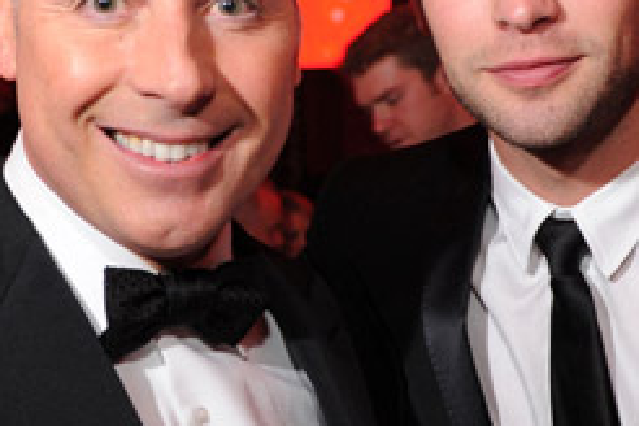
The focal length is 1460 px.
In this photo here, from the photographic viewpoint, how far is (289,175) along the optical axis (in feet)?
20.8

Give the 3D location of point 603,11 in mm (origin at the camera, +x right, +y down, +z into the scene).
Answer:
(301, -213, 1542)

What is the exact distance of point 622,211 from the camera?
1.62 metres

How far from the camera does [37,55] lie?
1.21 metres

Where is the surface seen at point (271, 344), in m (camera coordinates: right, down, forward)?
(-0.05, 0.13, 1.41)

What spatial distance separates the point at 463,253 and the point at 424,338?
114mm

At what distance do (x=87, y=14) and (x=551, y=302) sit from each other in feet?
2.19

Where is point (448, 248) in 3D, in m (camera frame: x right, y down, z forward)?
(0.15, 0.04, 1.69)

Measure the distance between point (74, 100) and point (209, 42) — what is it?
121 millimetres

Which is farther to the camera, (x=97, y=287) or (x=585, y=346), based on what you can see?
(x=585, y=346)

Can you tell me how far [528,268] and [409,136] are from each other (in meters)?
1.55

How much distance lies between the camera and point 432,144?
74.0 inches

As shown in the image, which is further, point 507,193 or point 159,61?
point 507,193

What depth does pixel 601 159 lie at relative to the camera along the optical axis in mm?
1621

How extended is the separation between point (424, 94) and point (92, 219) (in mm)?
1968

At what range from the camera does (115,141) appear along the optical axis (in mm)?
1216

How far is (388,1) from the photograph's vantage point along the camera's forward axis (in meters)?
9.91

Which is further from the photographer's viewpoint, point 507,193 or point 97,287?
point 507,193

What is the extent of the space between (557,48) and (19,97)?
1.90 ft

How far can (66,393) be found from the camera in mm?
1172

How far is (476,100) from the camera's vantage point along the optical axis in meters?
1.58
